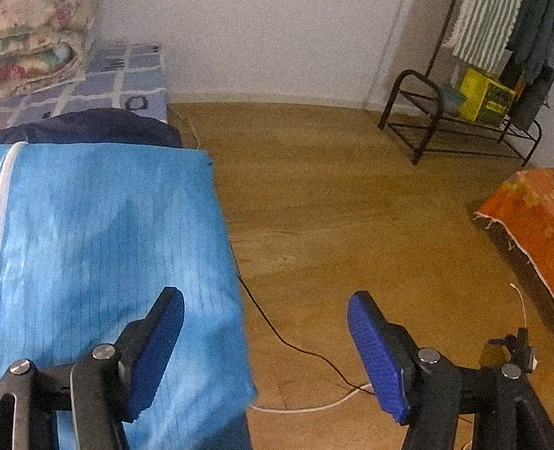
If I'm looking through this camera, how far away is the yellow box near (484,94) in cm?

130.6

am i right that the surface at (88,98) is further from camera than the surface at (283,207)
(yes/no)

no

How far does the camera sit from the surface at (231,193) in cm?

96.0

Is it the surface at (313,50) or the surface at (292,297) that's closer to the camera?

surface at (292,297)

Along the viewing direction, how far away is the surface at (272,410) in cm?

56.2

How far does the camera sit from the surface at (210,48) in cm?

118.9

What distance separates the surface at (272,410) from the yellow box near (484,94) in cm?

175.3

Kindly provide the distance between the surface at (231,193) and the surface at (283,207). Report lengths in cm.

17.0

